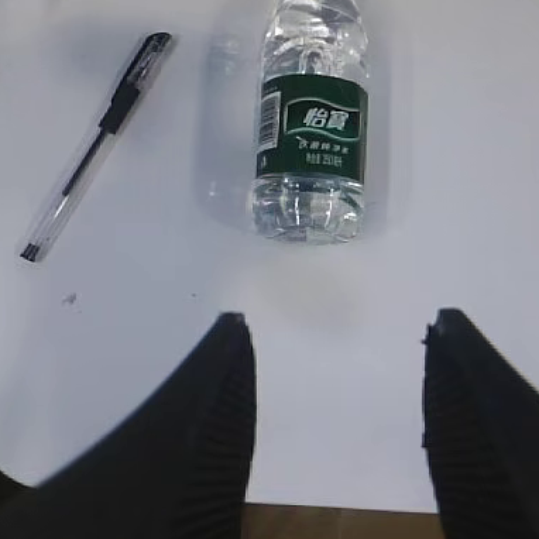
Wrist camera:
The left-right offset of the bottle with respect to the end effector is 10 millimeters to the left.
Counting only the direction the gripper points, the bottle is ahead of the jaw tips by 235 millimeters.
